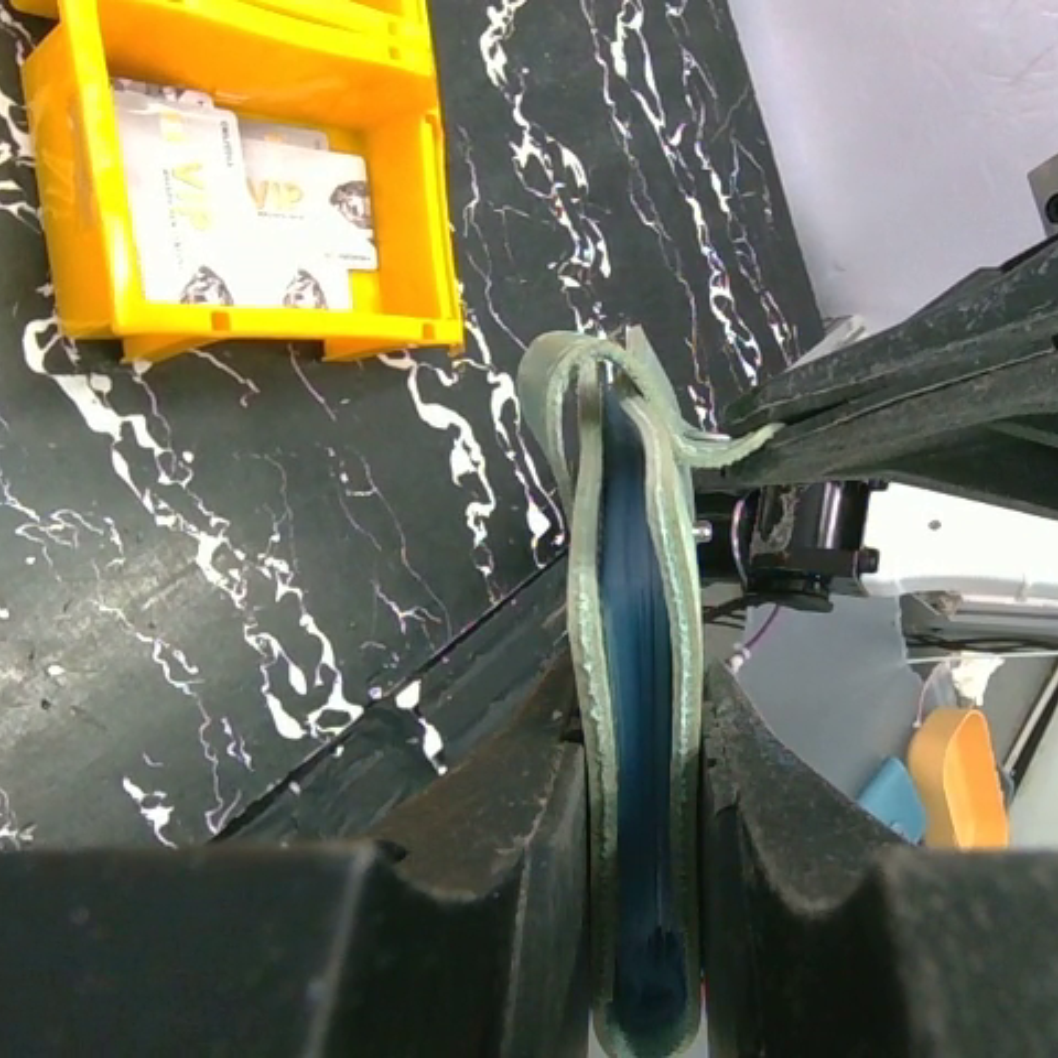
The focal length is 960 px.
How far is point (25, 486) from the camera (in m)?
0.355
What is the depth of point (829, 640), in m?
0.784
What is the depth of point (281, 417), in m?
0.431
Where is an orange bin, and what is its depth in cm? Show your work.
Position in the image: (318, 65)
Edge pixels: (38, 179), (444, 179)
Size in pixels = 444 − 38 = 406 px
Real size ≈ 16.4 cm
Depth = focal length × real size / size in pixels = 960 × 16.4 / 406 = 38.8 cm
